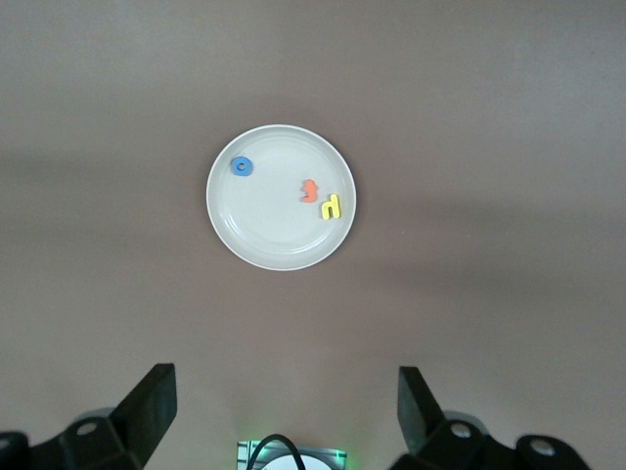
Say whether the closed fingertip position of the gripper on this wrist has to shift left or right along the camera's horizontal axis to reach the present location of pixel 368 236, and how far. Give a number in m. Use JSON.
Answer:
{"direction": "right", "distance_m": 0.086}

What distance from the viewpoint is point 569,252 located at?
1.776ft

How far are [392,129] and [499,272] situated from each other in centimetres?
26.4

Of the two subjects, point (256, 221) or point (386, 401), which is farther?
point (386, 401)

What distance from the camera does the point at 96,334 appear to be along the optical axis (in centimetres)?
60.9

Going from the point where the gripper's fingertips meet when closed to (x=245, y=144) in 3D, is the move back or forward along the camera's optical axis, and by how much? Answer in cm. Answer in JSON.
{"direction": "forward", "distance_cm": 32.6}

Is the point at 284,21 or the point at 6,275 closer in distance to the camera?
the point at 284,21

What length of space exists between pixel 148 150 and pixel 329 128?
0.246m

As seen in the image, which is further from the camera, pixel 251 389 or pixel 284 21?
pixel 251 389

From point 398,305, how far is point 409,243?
0.100m

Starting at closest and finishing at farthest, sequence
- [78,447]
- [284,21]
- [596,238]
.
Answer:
1. [78,447]
2. [284,21]
3. [596,238]

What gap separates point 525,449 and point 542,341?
59.0 cm

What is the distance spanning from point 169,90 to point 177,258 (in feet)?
0.771

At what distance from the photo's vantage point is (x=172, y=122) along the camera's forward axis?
49.7 cm

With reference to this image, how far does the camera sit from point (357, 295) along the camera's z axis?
1.880 ft

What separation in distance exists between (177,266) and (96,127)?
0.219 metres

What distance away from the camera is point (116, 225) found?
547mm

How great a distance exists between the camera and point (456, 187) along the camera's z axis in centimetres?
51.5

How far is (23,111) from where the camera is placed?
1.630 ft

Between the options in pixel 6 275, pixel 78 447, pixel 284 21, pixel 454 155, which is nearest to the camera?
pixel 78 447

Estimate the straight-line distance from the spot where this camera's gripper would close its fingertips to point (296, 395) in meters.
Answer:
0.517

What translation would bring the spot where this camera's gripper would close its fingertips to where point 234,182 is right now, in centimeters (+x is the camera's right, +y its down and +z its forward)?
(-9.9, -13.3, 35.0)

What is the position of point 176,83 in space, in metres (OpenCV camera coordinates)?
(-0.178, -0.196, 0.481)

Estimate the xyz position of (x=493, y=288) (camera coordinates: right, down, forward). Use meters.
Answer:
(0.266, 0.077, 0.563)

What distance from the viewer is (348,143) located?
1.642ft

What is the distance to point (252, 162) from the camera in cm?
50.5

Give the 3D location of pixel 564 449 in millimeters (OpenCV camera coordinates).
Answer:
(63, 54, 94)
